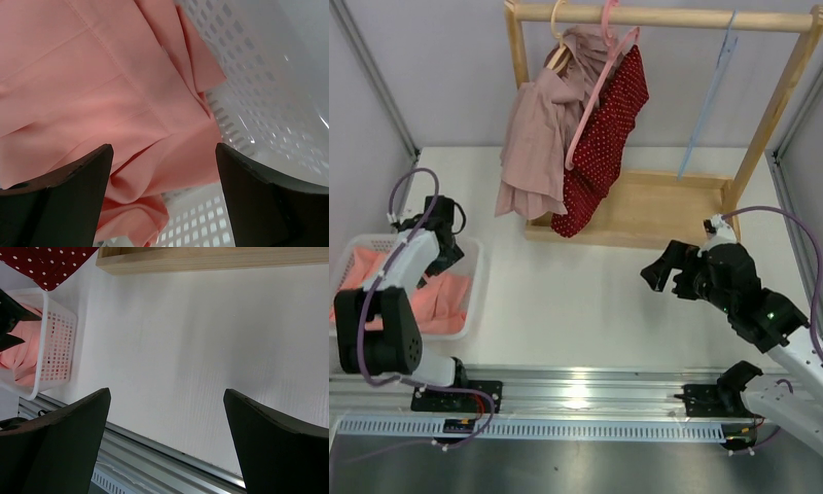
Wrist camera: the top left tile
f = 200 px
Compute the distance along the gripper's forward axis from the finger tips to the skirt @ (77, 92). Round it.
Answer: The approach-axis offset between the TCP and the skirt @ (77, 92) is 6 centimeters.
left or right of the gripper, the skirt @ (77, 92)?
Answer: In the photo, the skirt @ (77, 92) is found to the left of the gripper.
